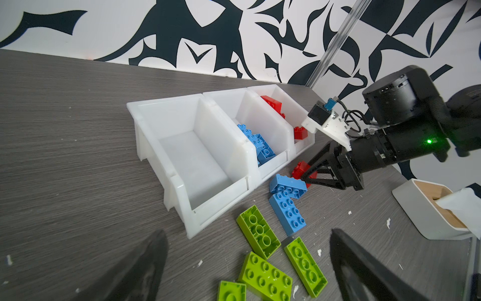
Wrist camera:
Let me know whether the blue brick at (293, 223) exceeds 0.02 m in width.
yep
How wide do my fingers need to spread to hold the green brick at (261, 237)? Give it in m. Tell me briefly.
For the green brick at (261, 237), the width is 0.037 m.
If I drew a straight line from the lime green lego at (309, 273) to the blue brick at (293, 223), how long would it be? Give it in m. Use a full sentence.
In the real scene, the lime green lego at (309, 273) and the blue brick at (293, 223) are separated by 0.064 m, point to point.
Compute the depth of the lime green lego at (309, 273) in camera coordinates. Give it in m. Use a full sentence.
The depth of the lime green lego at (309, 273) is 0.240 m.
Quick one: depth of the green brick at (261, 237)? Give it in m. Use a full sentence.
The green brick at (261, 237) has a depth from the camera of 0.241 m.
